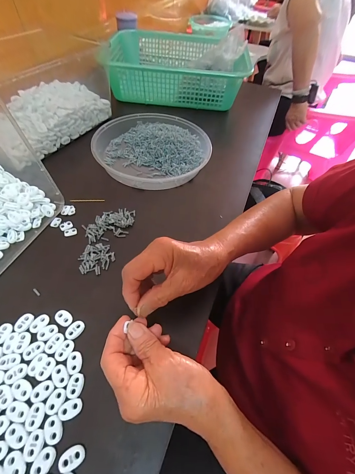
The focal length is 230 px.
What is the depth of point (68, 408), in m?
0.22
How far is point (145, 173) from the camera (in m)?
0.45
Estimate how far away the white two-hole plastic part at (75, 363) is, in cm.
25.2
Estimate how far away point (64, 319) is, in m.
0.28
